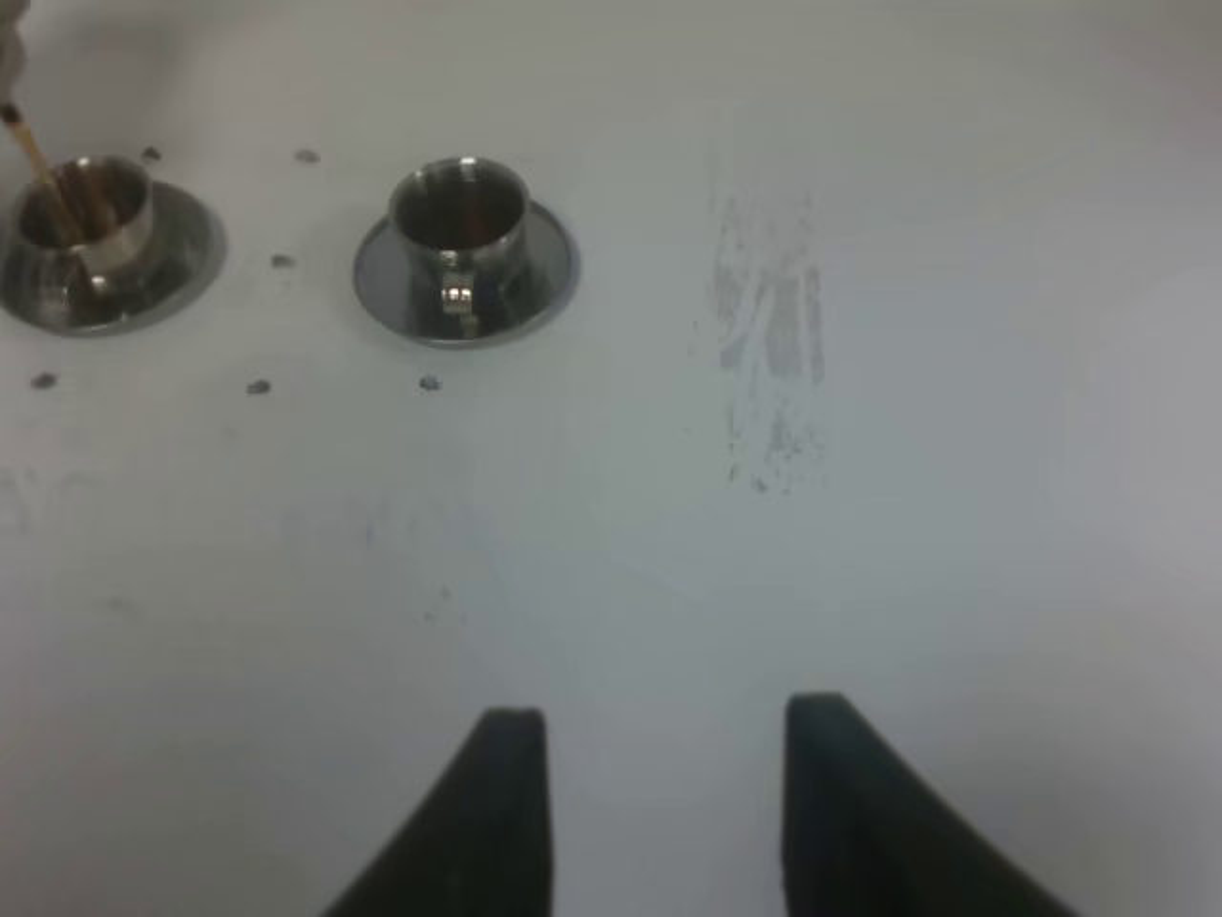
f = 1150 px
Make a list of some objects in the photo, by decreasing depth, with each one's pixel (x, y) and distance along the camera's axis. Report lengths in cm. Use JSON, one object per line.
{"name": "metal saucer", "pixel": [186, 253], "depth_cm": 51.0}
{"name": "metal cup", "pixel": [459, 224], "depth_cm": 49.6}
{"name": "metal cup", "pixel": [102, 222], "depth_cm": 49.5}
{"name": "metal saucer", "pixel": [386, 287], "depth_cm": 49.1}

